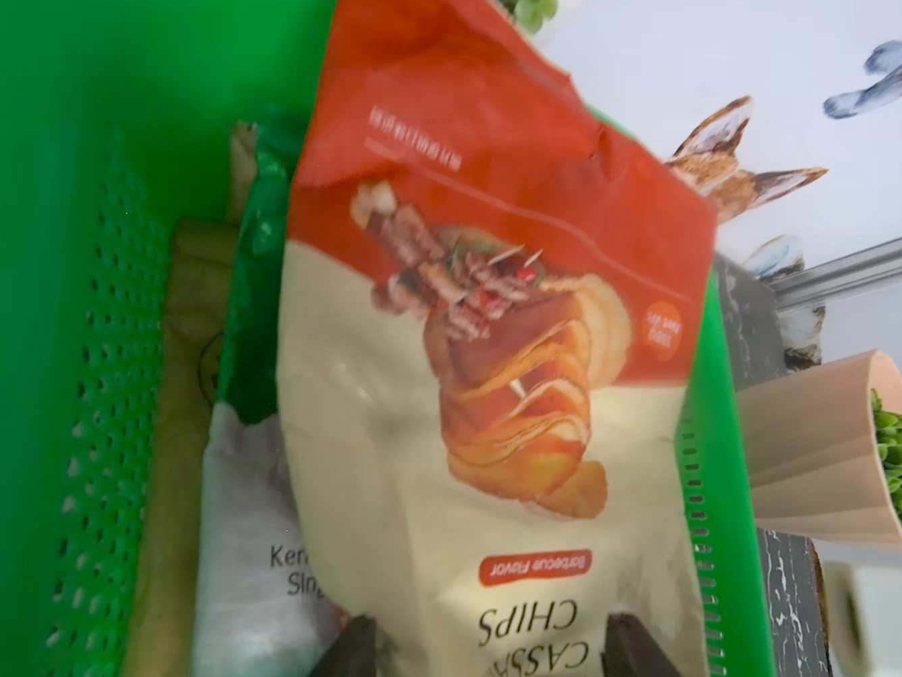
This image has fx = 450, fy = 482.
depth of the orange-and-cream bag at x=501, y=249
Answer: ~14.7 cm
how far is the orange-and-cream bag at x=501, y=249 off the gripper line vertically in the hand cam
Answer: up: 5.8 cm
